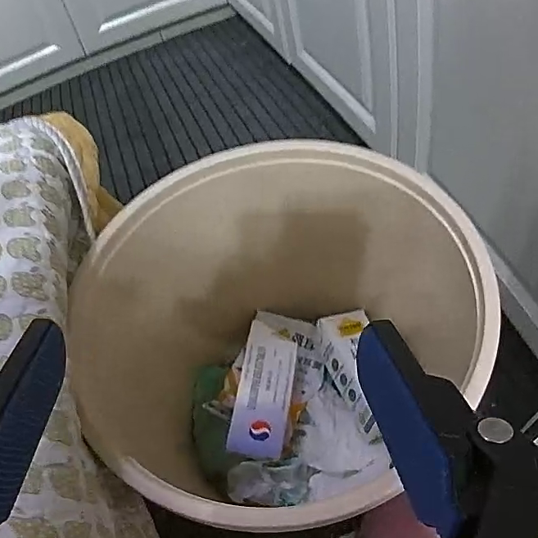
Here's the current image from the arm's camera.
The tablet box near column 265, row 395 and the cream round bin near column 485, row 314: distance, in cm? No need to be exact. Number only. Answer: 22
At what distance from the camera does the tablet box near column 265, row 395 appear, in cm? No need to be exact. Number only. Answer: 41
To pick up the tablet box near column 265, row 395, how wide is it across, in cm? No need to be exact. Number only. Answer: 5
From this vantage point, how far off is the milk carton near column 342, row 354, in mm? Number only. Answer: 410
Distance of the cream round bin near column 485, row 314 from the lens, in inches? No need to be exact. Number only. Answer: 9
